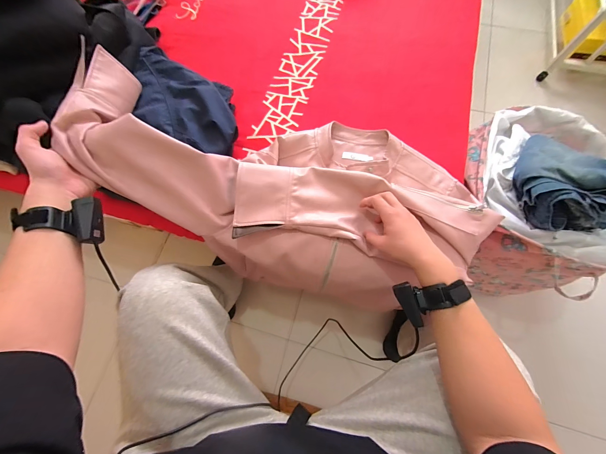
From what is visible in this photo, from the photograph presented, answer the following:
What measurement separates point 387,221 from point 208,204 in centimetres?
35.0

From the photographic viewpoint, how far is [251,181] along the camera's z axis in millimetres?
523

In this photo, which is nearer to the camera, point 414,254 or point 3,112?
point 414,254

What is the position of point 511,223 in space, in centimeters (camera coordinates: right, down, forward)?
(51.1, -0.8, 62.9)

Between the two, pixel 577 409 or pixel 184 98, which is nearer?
pixel 184 98

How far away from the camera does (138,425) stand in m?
0.404

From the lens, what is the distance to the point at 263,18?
0.792m

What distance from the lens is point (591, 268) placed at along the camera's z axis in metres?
0.560

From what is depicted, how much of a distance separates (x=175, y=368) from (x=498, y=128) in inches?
37.87

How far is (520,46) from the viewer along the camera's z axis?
128.1cm

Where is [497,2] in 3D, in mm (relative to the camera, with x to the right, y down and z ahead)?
(1082, -1246, 1429)

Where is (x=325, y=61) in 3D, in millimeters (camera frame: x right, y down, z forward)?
(61, -452, 704)

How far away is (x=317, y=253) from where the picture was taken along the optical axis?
20.78 inches

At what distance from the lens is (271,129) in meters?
0.642

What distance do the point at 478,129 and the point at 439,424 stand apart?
786 millimetres

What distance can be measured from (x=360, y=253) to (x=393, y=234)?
0.303 ft

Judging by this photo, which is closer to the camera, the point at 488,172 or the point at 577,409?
the point at 488,172

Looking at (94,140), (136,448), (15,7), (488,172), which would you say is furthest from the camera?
(488,172)

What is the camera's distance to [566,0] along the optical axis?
1.271m

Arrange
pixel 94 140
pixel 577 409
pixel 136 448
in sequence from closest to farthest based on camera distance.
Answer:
1. pixel 136 448
2. pixel 94 140
3. pixel 577 409

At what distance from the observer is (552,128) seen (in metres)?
0.783

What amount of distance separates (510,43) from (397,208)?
1506 millimetres

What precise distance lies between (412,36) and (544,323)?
1.175 m
